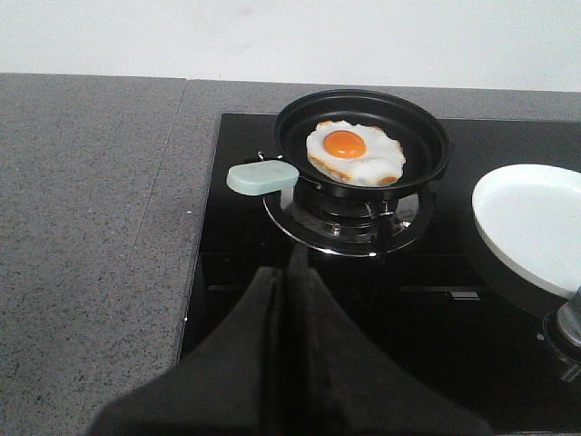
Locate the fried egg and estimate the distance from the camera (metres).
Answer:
[354,153], 0.408 metres

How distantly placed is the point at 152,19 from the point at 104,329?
0.432m

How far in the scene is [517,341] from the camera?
35.3 cm

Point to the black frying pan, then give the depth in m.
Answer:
(427,136), 0.431 m

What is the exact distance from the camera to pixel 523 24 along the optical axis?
2.064 feet

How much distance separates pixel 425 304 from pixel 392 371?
0.323 m

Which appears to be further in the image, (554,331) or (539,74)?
(539,74)

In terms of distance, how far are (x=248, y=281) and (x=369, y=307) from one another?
4.14 inches

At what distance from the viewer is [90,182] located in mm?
477

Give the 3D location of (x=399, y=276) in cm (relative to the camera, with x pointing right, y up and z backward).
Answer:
(9.6, -7.0, -39.6)

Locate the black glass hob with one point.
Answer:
(245, 272)

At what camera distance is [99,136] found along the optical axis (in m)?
0.539

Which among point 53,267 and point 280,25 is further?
point 280,25

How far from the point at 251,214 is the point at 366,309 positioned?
0.488ft

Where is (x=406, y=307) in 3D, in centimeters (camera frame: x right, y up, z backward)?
(9.6, -9.1, -37.1)

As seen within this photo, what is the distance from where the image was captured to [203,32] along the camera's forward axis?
2.038ft

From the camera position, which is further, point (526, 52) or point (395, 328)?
point (526, 52)

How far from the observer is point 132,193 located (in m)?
0.466

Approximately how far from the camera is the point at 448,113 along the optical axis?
0.624 metres

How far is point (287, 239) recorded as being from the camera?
423mm
